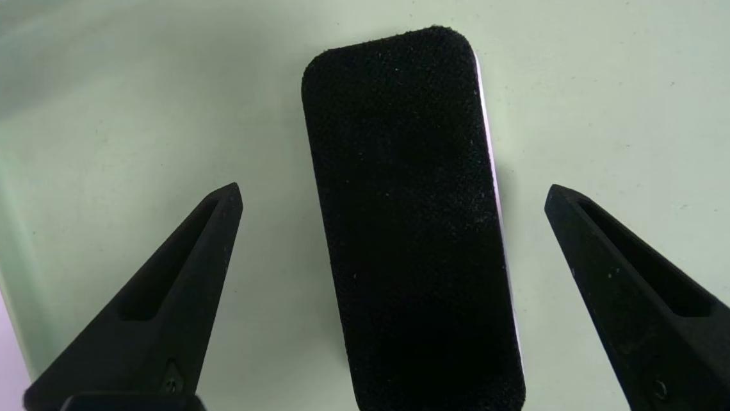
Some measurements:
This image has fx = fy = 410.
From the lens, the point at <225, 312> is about 17.2 centimetres away.
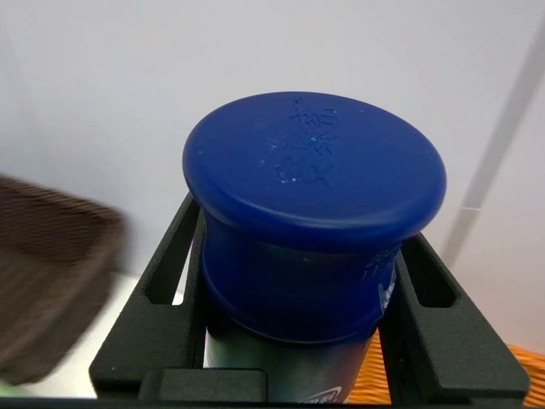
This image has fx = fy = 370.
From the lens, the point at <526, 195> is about 23.9 centimetres away.
